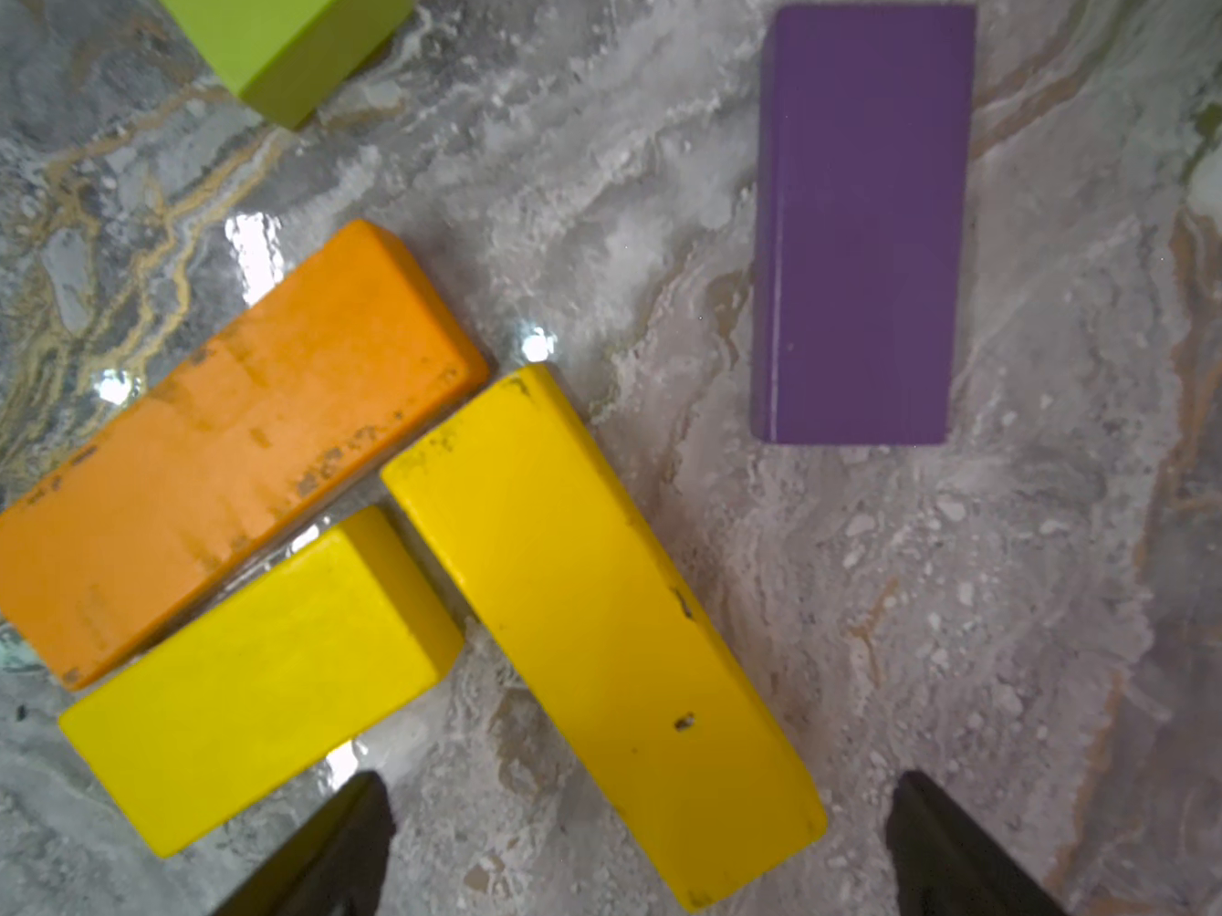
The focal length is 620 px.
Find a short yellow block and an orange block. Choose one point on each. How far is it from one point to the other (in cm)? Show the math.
Short yellow block: at (258, 680), depth ≈ 10.3 cm
Orange block: at (220, 454), depth ≈ 9.8 cm
Offset in the image plane ≈ 3.5 cm
Depth offset = 10.3 − 9.8 = 0.5 cm
Distance = √(offset in the image plane² + depth offset²) = √(3.5² + 0.5²) = 3.5 cm
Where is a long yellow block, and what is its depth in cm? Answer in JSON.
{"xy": [599, 632], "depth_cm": 10.2}
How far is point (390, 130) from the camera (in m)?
0.10
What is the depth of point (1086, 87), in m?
0.10
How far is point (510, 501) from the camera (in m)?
0.10
